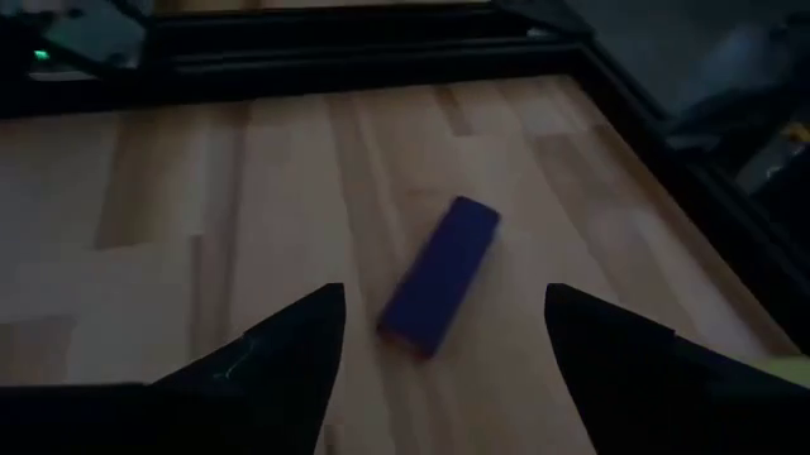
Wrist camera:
Jaw opening for the purple block at <442, 274>?
(A) 2.6 cm
(B) 1.2 cm
(A)
